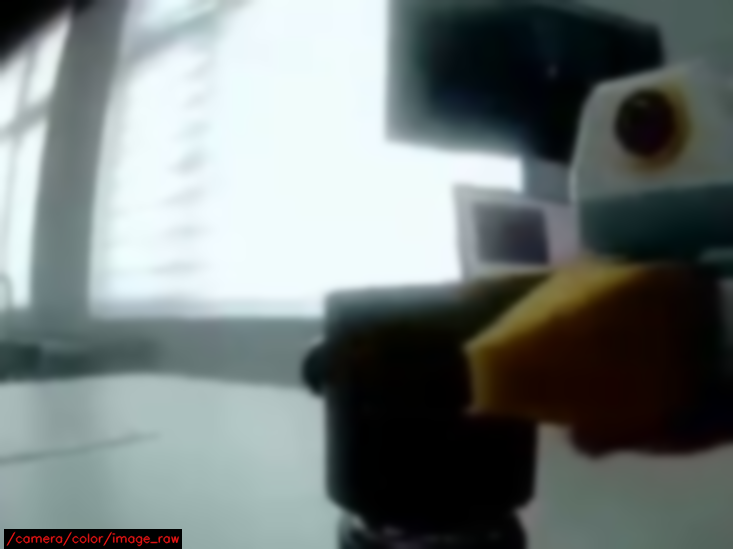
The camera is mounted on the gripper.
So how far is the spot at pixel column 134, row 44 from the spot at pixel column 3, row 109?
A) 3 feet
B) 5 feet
B) 5 feet

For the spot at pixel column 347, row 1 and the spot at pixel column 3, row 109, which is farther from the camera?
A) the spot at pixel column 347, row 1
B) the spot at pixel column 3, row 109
B) the spot at pixel column 3, row 109

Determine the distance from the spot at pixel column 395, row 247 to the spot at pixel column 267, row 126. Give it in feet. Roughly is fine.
2 feet

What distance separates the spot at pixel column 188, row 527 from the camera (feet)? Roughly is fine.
1 foot

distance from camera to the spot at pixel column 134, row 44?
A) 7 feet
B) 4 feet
A) 7 feet

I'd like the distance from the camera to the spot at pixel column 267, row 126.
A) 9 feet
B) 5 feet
B) 5 feet

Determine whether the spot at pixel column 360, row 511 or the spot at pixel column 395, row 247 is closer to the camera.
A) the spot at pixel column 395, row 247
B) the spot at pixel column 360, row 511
B) the spot at pixel column 360, row 511

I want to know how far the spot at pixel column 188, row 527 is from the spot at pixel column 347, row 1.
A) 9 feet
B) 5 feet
B) 5 feet

